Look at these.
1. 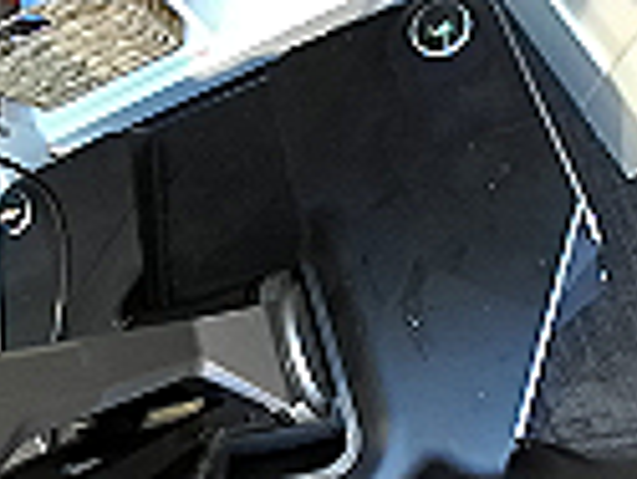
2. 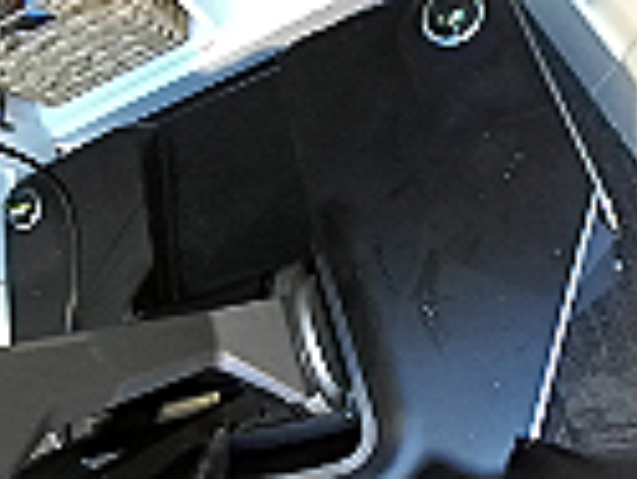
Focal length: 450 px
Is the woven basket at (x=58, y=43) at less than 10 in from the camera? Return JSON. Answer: {"value": false}
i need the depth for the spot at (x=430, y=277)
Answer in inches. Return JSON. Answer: {"value_in": 15.4}
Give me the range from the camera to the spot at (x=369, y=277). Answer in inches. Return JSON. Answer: {"value_in": 16.0}
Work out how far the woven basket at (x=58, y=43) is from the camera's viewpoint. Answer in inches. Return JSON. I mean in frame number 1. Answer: {"value_in": 24.9}
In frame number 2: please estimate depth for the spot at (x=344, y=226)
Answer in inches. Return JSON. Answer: {"value_in": 16.7}
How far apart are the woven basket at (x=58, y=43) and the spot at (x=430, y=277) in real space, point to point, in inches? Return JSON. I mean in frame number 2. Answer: {"value_in": 24.7}
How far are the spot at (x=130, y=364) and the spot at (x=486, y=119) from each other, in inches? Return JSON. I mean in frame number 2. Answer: {"value_in": 13.9}
